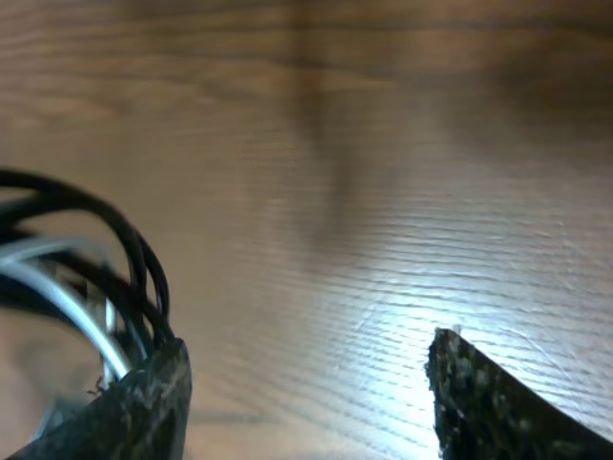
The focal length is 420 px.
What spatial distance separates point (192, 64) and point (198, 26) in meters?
0.020

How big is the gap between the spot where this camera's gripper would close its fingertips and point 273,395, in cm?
15.7

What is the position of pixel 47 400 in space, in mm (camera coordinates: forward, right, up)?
(381, -242, -159)

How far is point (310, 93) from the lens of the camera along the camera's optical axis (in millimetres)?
198

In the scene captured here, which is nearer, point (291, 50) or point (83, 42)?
point (291, 50)

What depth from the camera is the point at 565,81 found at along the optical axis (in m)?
0.147

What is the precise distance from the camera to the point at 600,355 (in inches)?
6.08

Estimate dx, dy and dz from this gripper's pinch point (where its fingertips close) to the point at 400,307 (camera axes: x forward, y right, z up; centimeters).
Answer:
(9.7, 4.5, -0.1)

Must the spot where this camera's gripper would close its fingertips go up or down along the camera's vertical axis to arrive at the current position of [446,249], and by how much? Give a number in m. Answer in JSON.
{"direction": "up", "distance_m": 0.026}

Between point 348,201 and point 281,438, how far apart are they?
5.75 inches

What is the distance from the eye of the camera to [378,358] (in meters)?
0.201

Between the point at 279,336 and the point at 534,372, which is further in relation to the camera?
the point at 279,336

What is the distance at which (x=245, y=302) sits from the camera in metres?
0.238

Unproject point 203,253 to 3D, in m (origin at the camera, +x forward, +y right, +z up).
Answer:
(0.250, -0.062, -0.014)

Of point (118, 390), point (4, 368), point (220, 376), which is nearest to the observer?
point (118, 390)

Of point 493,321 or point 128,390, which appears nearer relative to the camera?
point 128,390

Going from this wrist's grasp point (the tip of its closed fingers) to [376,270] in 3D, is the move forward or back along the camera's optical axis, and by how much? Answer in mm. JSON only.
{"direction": "forward", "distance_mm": 100}

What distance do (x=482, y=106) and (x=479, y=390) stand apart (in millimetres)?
125

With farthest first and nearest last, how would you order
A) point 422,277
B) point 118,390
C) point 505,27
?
point 422,277 → point 505,27 → point 118,390

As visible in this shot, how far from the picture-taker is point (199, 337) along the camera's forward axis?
26.3 cm

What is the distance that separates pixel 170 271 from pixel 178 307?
2.4 cm

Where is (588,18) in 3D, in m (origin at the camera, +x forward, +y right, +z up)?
(0.141, 0.096, 0.072)

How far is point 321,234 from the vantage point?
207mm

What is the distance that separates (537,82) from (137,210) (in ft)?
0.777

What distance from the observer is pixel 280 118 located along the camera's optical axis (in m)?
0.209

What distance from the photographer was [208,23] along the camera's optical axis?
0.222 meters

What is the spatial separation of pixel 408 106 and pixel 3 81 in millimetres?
346
